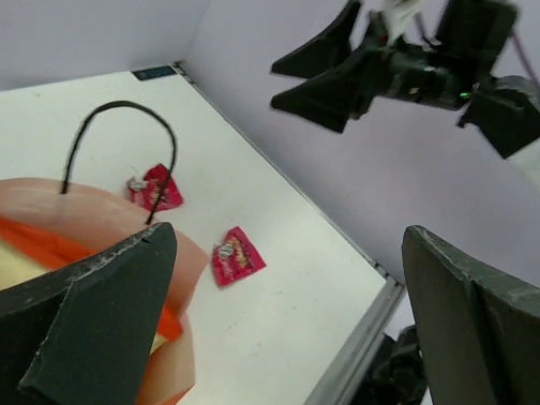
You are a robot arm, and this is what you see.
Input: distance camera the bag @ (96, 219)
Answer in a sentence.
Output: I'd say 0.375 m.
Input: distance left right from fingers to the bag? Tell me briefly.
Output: Something like 0.179 m left.
